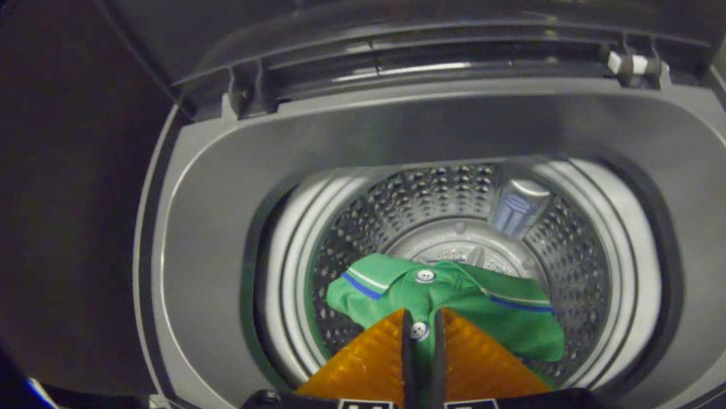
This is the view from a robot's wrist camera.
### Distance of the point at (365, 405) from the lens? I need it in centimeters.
7.1 centimeters

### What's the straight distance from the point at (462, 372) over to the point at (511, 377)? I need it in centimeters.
1.7 centimeters

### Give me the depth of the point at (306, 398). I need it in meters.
0.074 meters

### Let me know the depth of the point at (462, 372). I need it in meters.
0.090 meters

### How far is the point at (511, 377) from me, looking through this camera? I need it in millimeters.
83 millimeters

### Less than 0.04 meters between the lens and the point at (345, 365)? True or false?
false

